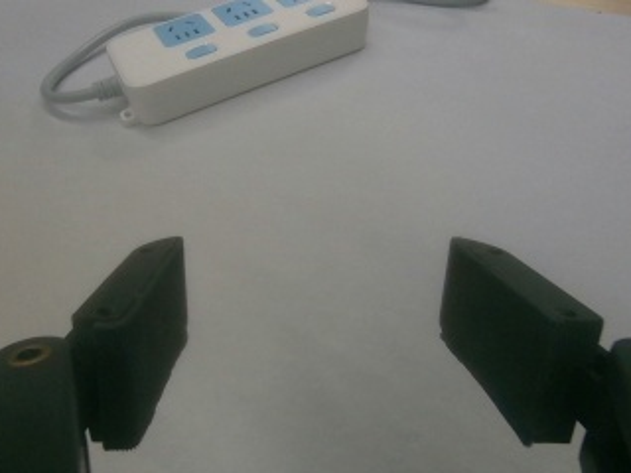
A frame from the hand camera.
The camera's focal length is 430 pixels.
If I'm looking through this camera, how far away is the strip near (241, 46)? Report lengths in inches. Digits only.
10.2
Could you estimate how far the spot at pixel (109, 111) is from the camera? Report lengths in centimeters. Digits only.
27.1
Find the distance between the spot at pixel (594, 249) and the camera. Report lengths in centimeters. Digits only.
19.7
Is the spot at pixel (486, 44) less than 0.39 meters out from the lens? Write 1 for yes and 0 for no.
1
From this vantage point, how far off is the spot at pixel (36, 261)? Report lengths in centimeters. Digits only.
19.8
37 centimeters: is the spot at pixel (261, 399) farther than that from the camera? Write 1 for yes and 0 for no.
0
